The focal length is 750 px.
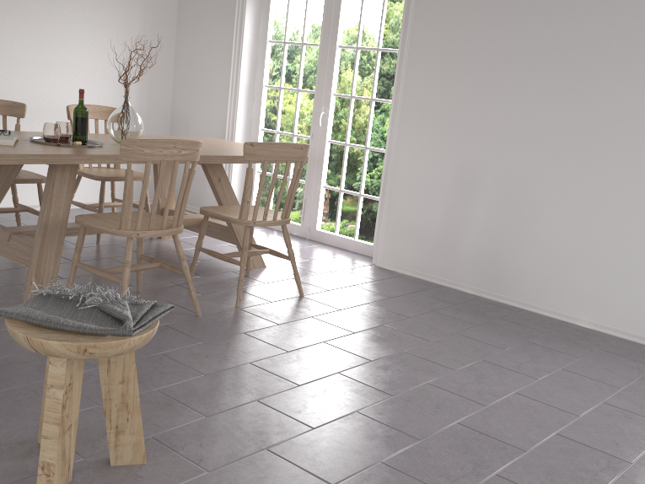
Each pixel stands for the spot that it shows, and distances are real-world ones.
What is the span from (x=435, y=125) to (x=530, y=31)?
33.4 inches

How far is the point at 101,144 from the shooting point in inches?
169

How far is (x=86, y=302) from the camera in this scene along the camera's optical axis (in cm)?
230

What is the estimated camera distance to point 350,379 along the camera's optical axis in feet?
10.6

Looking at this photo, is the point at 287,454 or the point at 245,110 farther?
the point at 245,110

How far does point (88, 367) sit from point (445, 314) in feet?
7.05

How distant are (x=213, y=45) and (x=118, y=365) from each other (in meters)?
4.60

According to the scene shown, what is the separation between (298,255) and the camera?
5.47 meters

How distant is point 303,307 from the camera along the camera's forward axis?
421cm

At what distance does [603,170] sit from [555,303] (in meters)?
0.85

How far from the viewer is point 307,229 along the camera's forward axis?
6107mm

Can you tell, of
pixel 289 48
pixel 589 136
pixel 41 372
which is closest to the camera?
pixel 41 372

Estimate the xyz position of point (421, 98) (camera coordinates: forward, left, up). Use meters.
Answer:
(5.08, -0.67, 0.97)

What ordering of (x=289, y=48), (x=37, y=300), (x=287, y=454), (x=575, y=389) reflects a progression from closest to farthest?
(x=37, y=300) < (x=287, y=454) < (x=575, y=389) < (x=289, y=48)

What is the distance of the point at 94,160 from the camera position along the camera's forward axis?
3.86 meters

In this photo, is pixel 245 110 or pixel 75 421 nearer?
pixel 75 421

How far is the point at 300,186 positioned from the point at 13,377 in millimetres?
3564

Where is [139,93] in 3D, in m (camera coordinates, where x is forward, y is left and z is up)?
(6.52, 1.58, 1.28)

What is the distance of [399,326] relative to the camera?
4.05 metres

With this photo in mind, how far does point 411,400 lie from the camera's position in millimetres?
3074

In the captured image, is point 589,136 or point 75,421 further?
point 589,136

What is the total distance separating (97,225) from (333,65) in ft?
9.20

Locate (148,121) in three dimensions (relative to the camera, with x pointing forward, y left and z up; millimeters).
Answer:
(6655, 1532, 1058)
